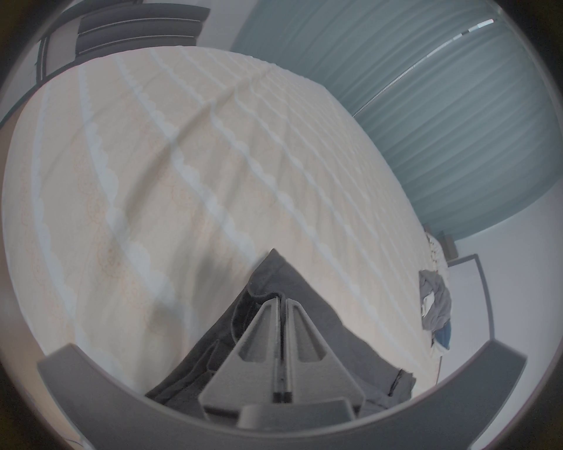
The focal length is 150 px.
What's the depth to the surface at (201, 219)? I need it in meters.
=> It's roughly 0.122 meters from the lens.
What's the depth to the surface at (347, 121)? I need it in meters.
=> It's roughly 0.626 meters from the lens.
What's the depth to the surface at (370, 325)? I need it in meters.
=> It's roughly 0.198 meters from the lens.
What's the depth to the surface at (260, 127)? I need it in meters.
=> It's roughly 0.216 meters from the lens.
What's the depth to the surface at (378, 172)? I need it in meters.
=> It's roughly 0.553 meters from the lens.
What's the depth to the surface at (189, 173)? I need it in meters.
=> It's roughly 0.128 meters from the lens.
